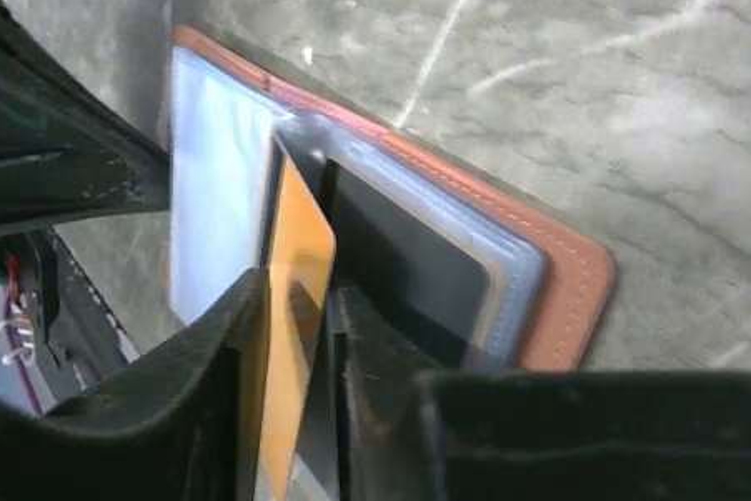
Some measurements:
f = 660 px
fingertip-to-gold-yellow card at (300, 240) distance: 0.011 meters.
